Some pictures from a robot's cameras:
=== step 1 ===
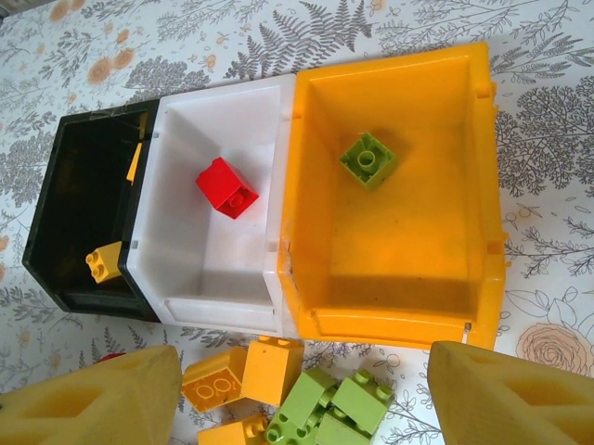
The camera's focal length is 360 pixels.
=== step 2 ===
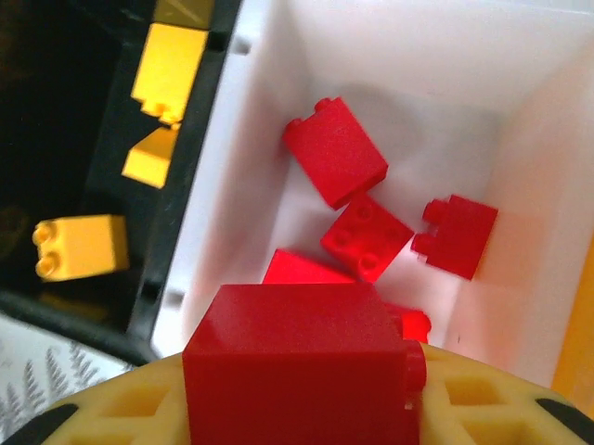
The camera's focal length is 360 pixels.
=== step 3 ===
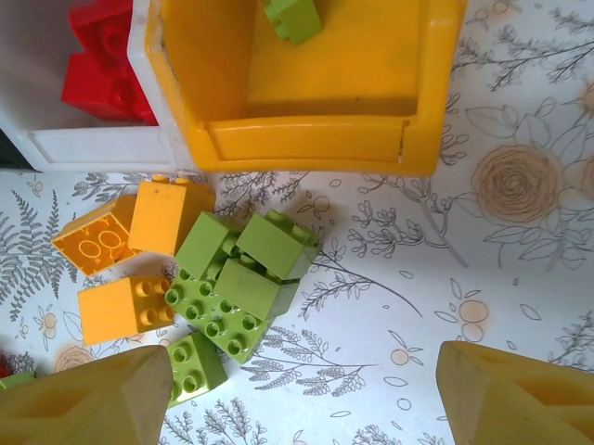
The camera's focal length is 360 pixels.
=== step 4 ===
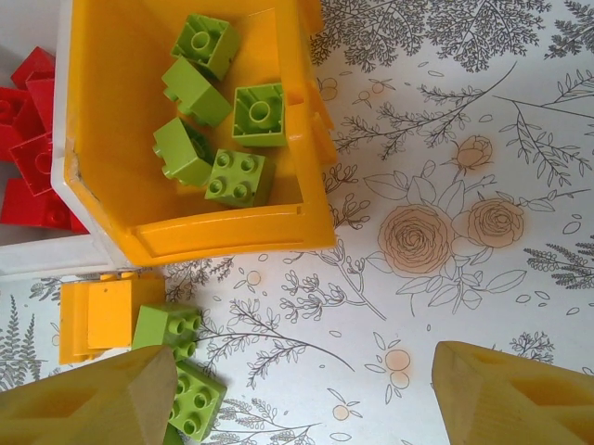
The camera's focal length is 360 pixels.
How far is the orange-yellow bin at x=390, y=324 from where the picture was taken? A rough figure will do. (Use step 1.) Somewhere near 22 centimeters.
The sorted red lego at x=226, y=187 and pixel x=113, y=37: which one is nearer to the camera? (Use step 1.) The sorted red lego at x=226, y=187 is closer.
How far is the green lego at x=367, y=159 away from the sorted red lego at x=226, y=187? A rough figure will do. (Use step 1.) That's roughly 12 centimeters.
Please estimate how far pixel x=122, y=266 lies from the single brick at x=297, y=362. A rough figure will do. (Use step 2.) About 18 centimeters, straight-line.
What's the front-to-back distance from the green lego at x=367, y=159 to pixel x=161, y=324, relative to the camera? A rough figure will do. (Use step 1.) The gap is 5 centimeters.
